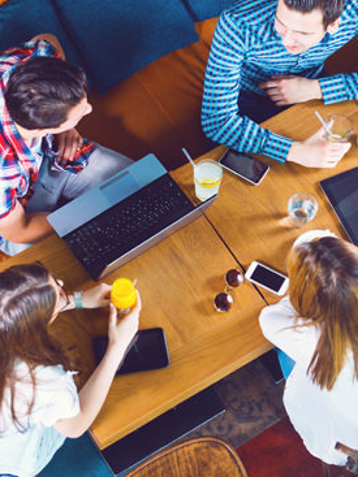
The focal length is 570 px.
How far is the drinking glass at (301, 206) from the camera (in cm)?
169.3
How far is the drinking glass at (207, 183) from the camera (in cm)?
169.7
